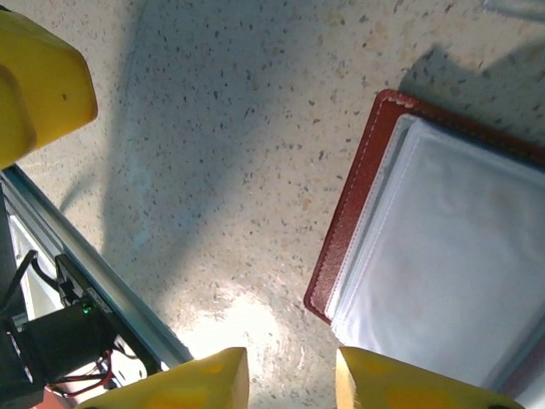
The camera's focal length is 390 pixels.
**By what amount is point <33, 187> deeper than point <150, 360>? No need to be exact.**
Approximately 6 in.

**Find which of point <443, 178> and point <4, 2> lies farther from the camera.**
Point <4, 2>.

**Which of the two, point <401, 268> or point <490, 147>, is further from the camera?**
The more distant is point <401, 268>.

